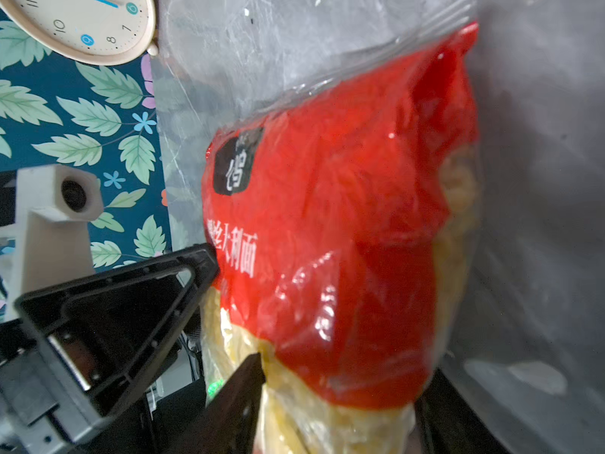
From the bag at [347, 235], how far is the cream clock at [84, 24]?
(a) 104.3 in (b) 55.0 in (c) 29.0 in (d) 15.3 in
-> d
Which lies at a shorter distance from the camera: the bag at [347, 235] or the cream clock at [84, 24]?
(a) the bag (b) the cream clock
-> a
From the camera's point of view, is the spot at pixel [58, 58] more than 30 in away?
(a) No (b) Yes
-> a
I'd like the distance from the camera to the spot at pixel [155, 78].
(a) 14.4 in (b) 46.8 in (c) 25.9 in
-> a
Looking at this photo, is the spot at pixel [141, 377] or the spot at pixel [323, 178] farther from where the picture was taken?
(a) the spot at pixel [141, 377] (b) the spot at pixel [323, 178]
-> a
